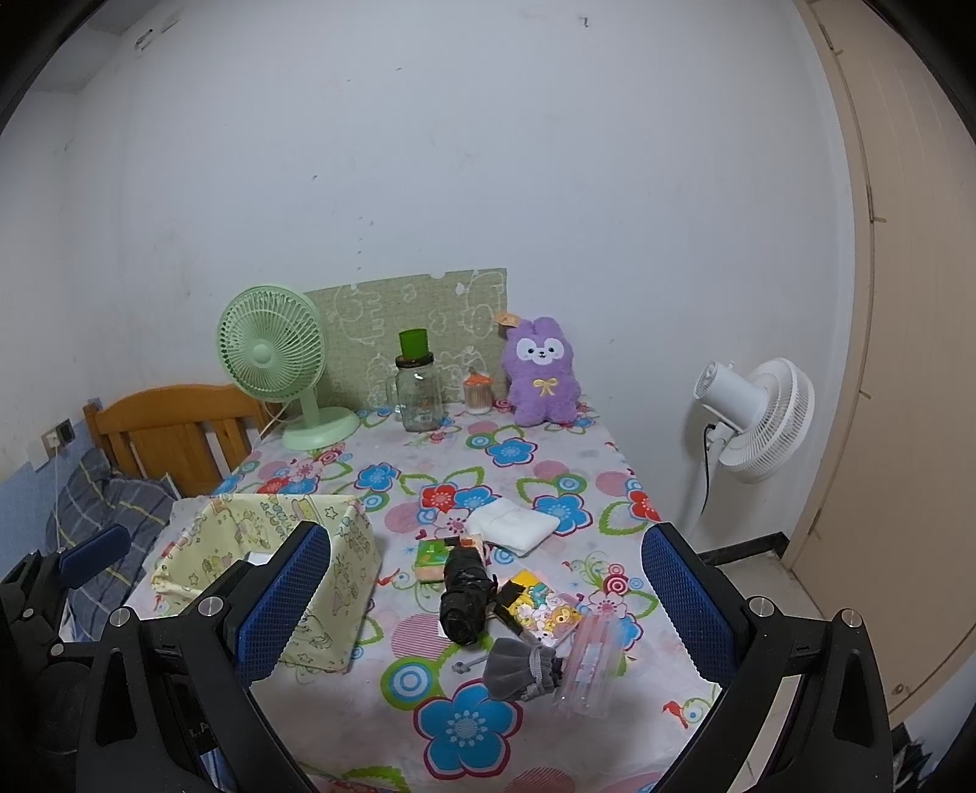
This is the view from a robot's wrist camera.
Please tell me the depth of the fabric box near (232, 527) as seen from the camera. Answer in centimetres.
I'd estimate 36.5 centimetres.

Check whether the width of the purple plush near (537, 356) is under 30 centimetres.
yes

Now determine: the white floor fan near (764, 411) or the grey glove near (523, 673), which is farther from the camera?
Looks like the white floor fan.

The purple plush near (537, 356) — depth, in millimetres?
I'd say 690 millimetres.

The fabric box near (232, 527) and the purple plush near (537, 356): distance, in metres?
Somewhere around 0.572 metres.

